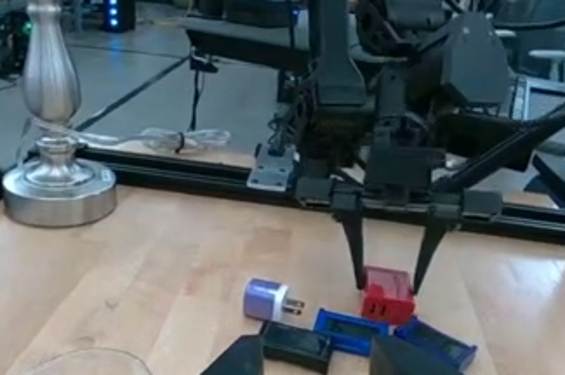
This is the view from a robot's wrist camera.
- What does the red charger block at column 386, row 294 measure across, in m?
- 0.04 m
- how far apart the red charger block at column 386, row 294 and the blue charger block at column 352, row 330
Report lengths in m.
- 0.05 m
